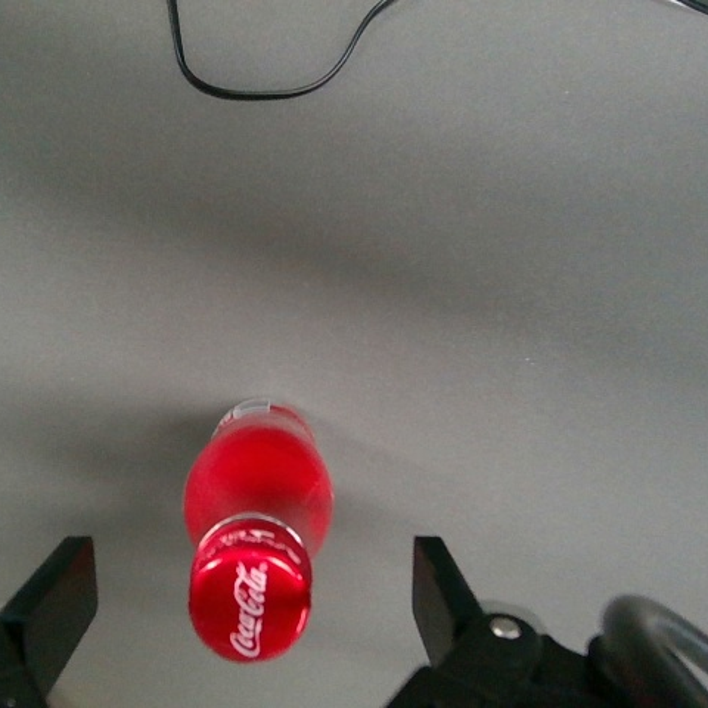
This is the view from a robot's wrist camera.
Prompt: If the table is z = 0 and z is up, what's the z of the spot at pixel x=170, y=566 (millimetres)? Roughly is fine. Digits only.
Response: 0

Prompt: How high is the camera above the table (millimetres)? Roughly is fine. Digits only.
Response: 306

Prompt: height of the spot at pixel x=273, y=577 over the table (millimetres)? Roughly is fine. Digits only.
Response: 184

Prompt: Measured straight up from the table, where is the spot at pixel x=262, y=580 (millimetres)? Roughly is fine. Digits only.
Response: 183

